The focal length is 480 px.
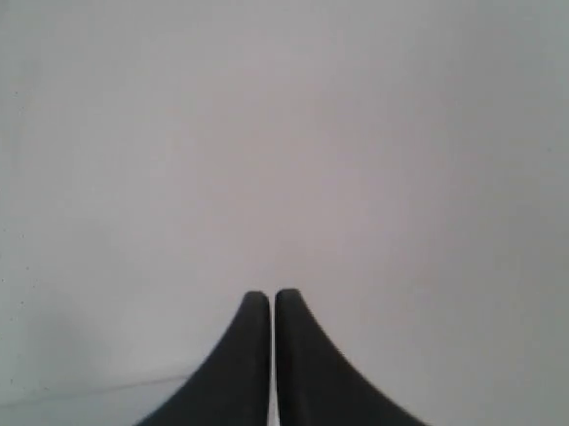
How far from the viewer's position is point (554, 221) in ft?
2.18

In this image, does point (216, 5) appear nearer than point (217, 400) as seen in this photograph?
No

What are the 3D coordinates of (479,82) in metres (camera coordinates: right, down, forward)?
(0.269, -0.181, 0.667)

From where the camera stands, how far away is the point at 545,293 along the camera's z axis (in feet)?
2.19

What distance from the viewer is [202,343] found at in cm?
68.7

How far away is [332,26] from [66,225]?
18.61 inches

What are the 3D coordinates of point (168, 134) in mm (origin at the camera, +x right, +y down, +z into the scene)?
(-167, -113, 683)

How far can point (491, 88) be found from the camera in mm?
666

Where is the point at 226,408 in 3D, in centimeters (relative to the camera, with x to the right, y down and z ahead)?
(-0.8, 2.7, 6.9)

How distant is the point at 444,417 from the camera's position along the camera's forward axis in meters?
0.67

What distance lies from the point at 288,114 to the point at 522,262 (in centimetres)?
37.8

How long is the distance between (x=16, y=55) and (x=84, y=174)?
0.660ft

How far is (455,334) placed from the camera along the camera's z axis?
67.0cm

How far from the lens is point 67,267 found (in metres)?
0.69

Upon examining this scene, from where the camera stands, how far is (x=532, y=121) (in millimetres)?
665

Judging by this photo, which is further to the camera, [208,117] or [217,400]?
[208,117]

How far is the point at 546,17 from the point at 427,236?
34.1 cm

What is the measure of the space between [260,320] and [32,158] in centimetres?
69.7

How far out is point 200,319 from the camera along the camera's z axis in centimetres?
68.5

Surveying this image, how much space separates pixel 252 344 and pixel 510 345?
675 millimetres
